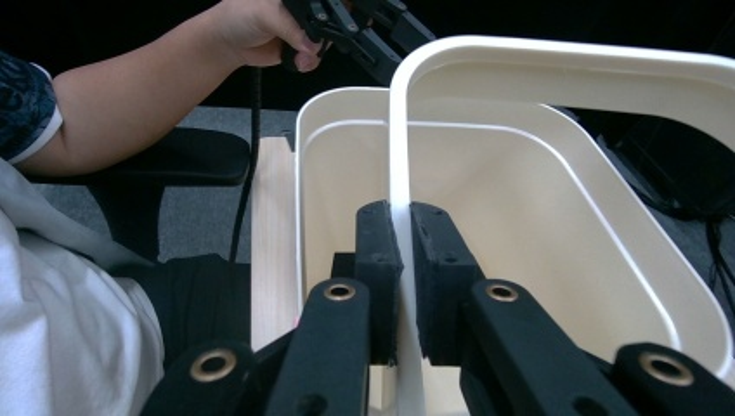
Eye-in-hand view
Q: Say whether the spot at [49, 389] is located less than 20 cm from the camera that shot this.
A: no
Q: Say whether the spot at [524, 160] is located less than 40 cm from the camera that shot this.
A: yes
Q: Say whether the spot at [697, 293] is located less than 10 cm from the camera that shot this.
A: no
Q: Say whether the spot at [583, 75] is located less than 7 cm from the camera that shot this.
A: no
